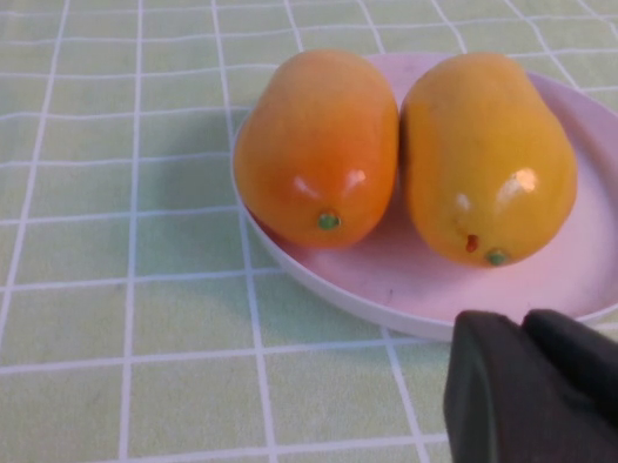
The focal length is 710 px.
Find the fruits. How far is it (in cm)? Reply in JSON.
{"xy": [318, 147], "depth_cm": 25.6}
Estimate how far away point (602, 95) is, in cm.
38.2
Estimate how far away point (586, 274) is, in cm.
28.5
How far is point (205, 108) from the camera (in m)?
0.380
